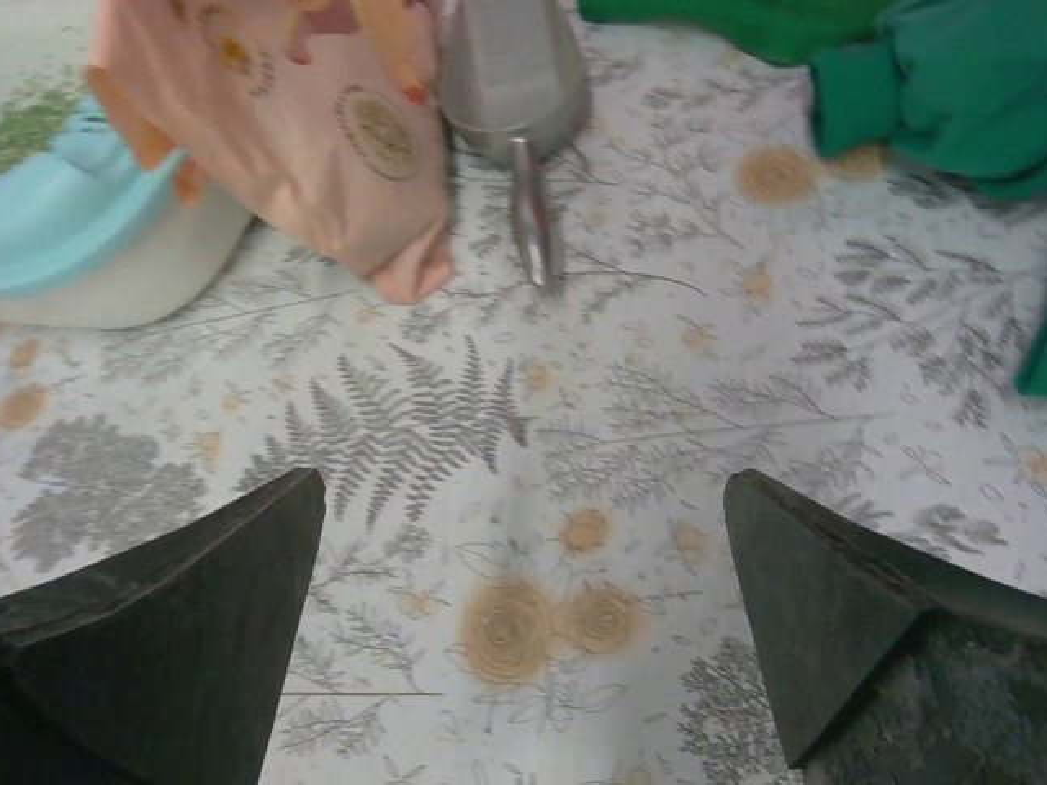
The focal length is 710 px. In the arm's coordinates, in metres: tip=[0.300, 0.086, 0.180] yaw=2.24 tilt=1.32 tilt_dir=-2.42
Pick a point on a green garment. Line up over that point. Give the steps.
Green garment: at (787, 40)
Going straight down, the gripper lands at: (622, 611)
Gap right in the image ≈ 0.113 m
Gap up in the image ≈ 0.299 m
Image right, in the arm's axes = (cos(yaw), sin(yaw)) = (cos(2.24), sin(2.24)) = (-0.620, 0.784)
Image up, in the arm's axes = (-sin(yaw), cos(yaw)) = (-0.784, -0.620)
Move = gap right × image right + gap up × image up = 0.113 × (-0.620, 0.784) + 0.299 × (-0.784, -0.620) = (-0.304, -0.097) m
Target = tip + move = (0.300, 0.086) + (-0.304, -0.097) = (-0.004, -0.011) m
Distance to move = √((-0.304)² + (-0.097)²) = 0.319 m
Lined up before moving (within 0.02 m)? 0.319 ≥ 0.02, so no
